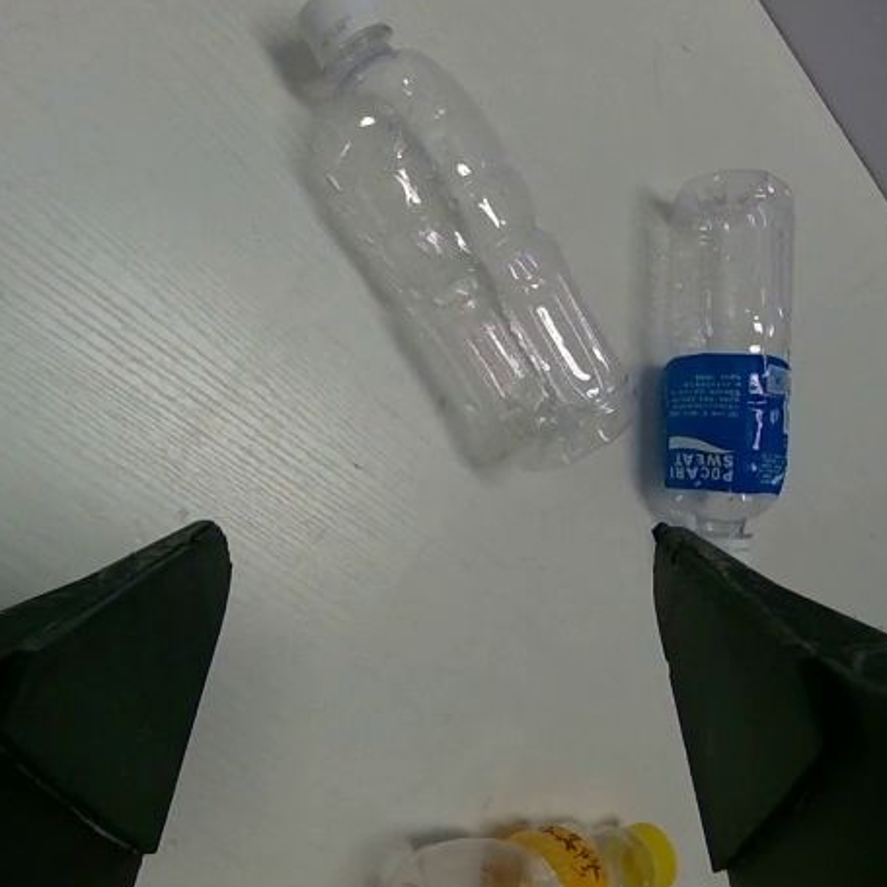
The TCP must translate sideways to align with the blue-labelled bottle at x=724, y=330, by 135 mm right.
Along the tool axis, the blue-labelled bottle at x=724, y=330 sits beyond the tool tip by 214 mm.
